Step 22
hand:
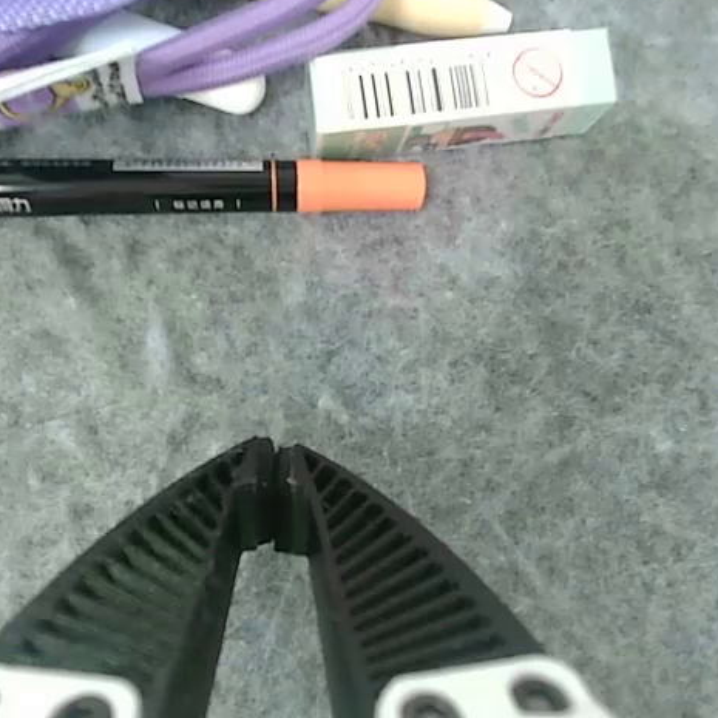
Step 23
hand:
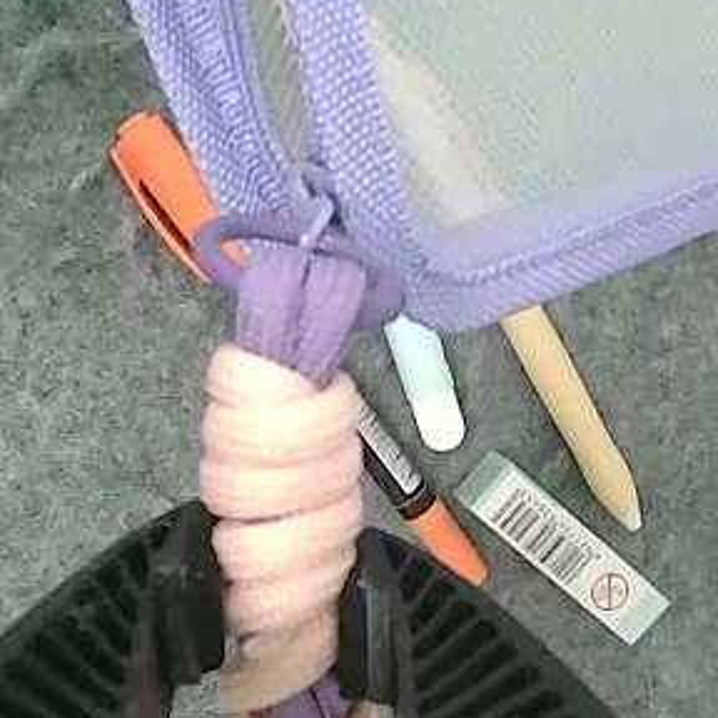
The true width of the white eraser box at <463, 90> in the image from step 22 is 0.020 meters.
